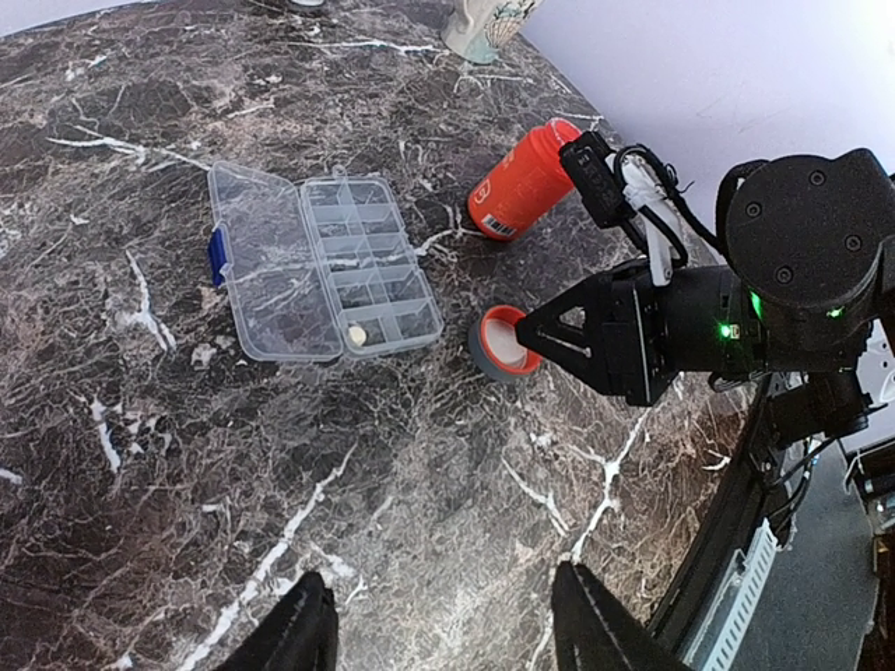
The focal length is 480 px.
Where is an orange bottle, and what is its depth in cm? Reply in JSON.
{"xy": [529, 181], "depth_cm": 32.6}
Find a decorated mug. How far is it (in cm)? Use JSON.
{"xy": [483, 27], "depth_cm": 46.2}
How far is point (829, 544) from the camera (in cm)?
46.1
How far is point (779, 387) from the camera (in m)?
0.52
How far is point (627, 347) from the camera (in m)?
0.22
